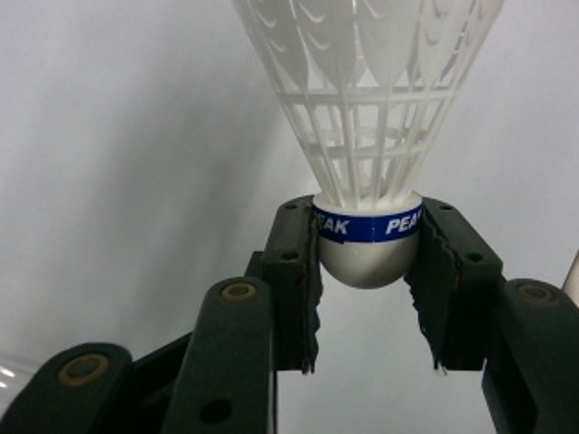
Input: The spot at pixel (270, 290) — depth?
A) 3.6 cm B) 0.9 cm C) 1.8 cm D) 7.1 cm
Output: D) 7.1 cm
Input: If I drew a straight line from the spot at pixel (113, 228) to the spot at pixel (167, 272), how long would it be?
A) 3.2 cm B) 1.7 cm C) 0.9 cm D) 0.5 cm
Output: A) 3.2 cm
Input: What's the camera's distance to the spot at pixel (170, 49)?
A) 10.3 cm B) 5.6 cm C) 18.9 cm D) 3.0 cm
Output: C) 18.9 cm
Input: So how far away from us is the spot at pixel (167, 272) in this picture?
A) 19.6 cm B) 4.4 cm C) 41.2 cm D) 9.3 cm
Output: A) 19.6 cm
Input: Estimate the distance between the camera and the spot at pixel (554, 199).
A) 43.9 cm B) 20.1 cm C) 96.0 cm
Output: B) 20.1 cm
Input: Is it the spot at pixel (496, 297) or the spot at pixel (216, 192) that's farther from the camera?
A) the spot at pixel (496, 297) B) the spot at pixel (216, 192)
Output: B) the spot at pixel (216, 192)
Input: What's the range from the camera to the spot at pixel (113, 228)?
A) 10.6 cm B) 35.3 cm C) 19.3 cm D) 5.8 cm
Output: C) 19.3 cm
